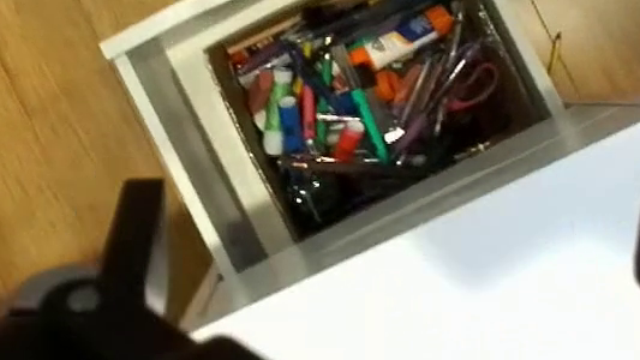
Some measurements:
Q: Say which is more distant from the camera: point (x=251, y=172) or point (x=177, y=354).
(A) point (x=251, y=172) (B) point (x=177, y=354)
A: (A)
Q: What's the camera depth reading for point (x=350, y=171)?
(A) 161.2 cm (B) 80.0 cm (C) 113.5 cm (D) 228.8 cm
A: (B)
Q: which one closer to camera, point (x=610, y=63) or point (x=395, y=345)?
(A) point (x=395, y=345) (B) point (x=610, y=63)
A: (A)
